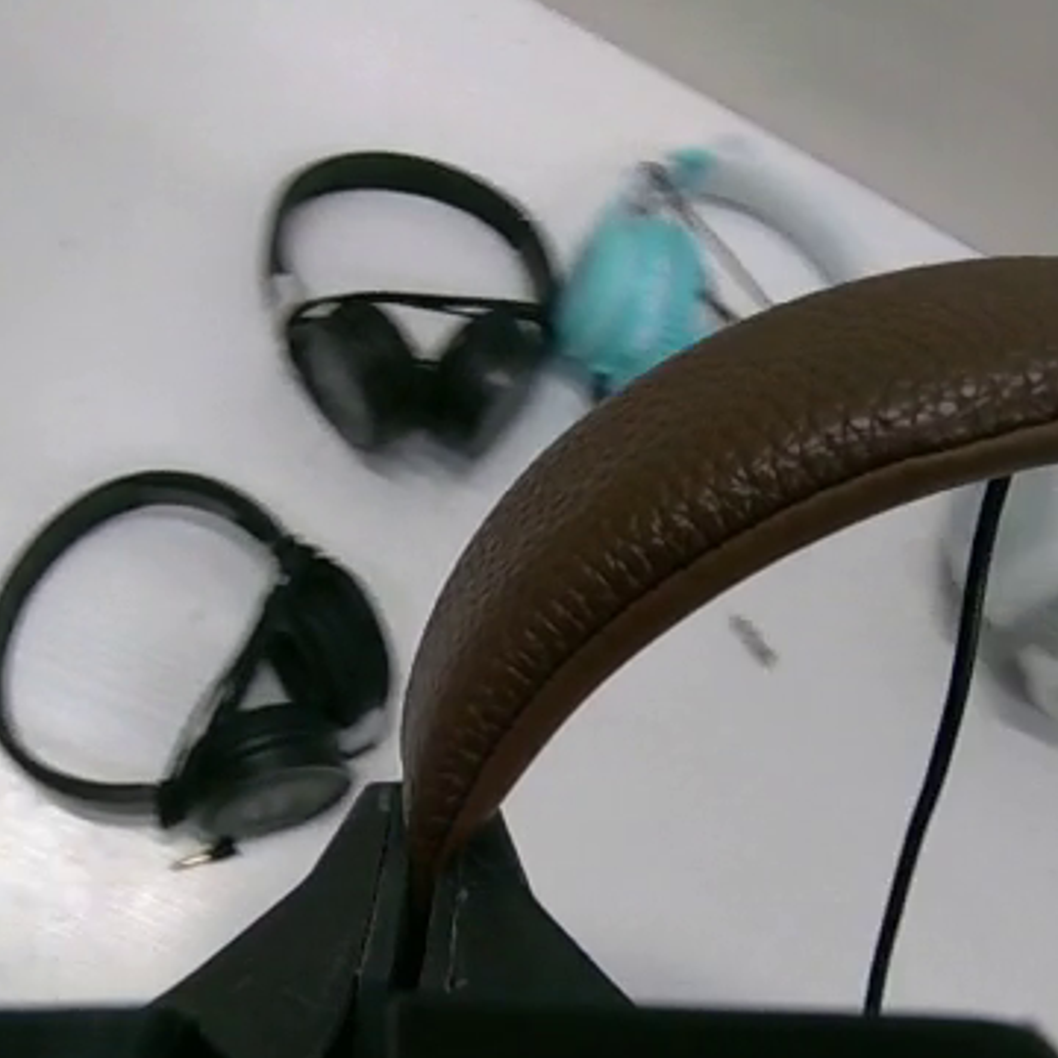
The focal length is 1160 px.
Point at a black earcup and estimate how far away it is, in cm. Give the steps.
Location: (354, 362)
Opposite edges: (320, 312), (402, 434)
Size in the image = √((402 − 320)² + (434 − 312)²) = 147 px
Actual size ≈ 6.4 cm
Distance = focal length × actual size / size in the image = 1160 × 6.4 / 147 = 50.5 cm
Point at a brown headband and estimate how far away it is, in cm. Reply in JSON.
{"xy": [883, 392], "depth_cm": 9.5}
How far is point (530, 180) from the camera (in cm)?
62.7
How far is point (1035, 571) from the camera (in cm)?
56.0
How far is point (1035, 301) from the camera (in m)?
0.10
